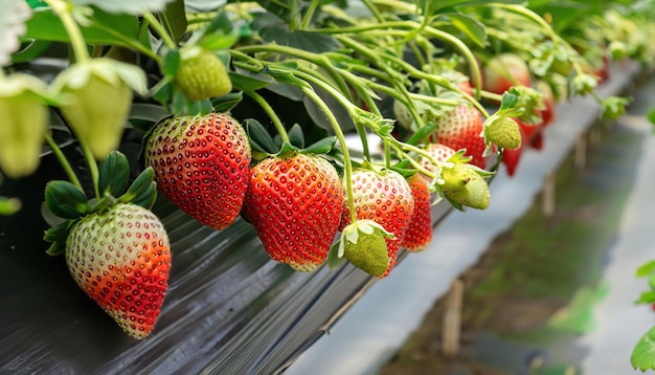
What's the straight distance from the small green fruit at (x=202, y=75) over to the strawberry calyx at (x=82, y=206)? 12.4 cm
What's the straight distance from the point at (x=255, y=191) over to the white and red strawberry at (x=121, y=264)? 7.0 cm
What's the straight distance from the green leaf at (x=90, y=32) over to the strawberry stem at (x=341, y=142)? 11.7 cm
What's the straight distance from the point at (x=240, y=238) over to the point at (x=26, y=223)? 13.0 cm
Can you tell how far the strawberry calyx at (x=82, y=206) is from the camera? 44.9 cm
